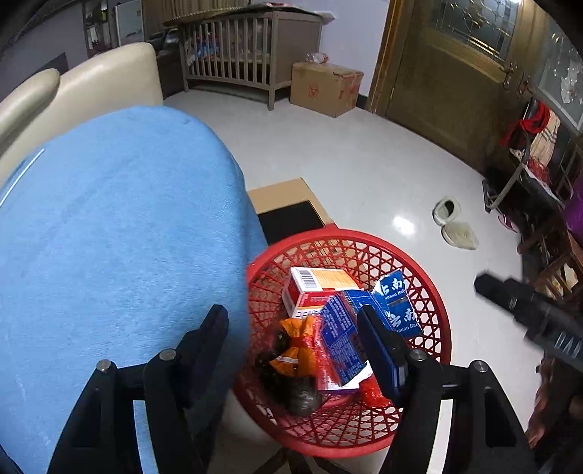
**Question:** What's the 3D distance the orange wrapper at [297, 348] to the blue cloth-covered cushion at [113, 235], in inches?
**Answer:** 8.7

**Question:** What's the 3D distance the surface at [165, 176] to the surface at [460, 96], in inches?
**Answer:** 82.6

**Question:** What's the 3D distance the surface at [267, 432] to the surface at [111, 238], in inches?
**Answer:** 8.9

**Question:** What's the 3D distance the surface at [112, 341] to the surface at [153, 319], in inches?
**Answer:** 1.7

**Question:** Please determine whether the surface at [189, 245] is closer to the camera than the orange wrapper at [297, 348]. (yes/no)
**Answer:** Yes.

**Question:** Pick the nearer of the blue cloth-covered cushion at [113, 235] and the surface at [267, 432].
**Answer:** surface at [267, 432]

